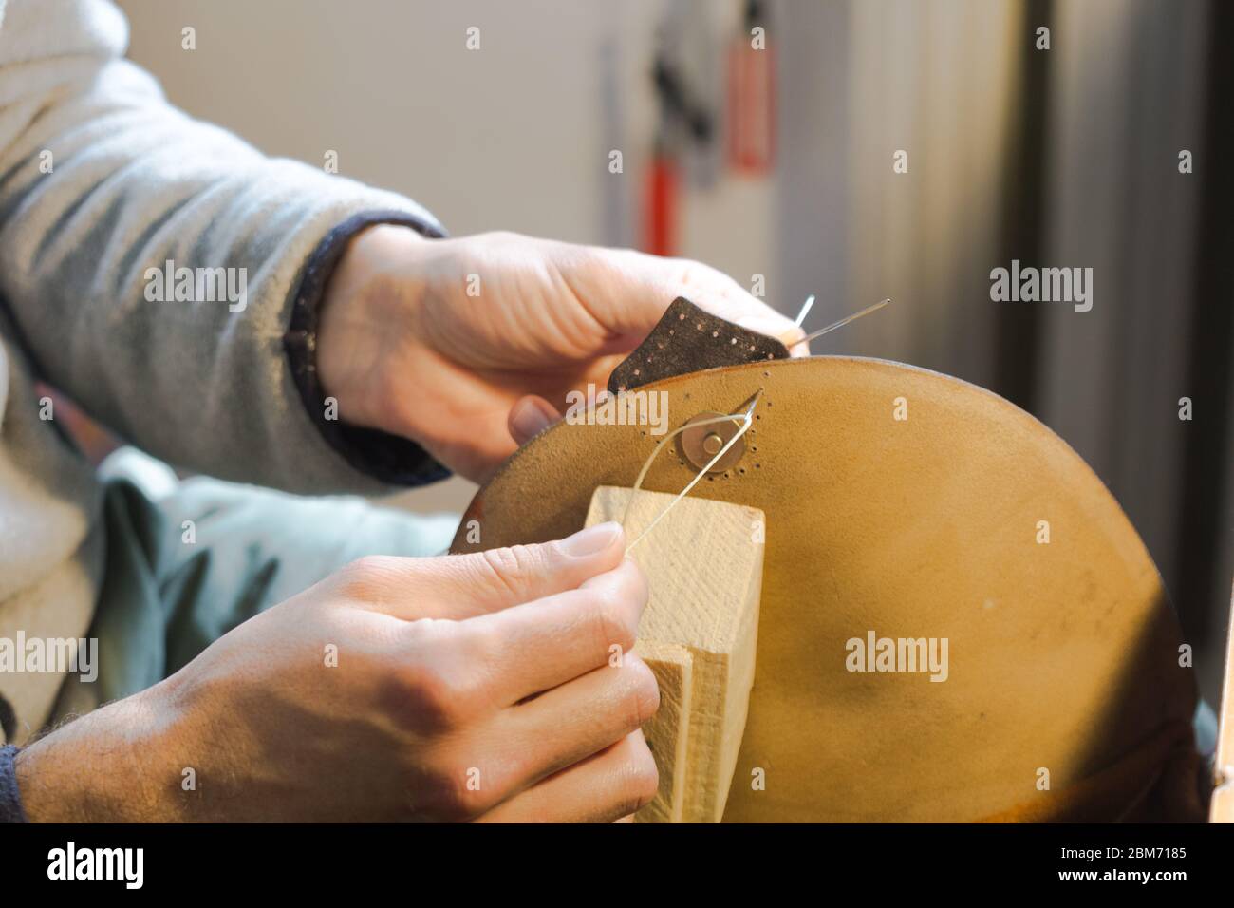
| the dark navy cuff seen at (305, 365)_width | 8.2 cm. |
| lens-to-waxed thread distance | 36.1 cm. |
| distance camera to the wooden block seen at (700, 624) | 34.1 cm. |
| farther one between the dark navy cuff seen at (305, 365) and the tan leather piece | The dark navy cuff. |
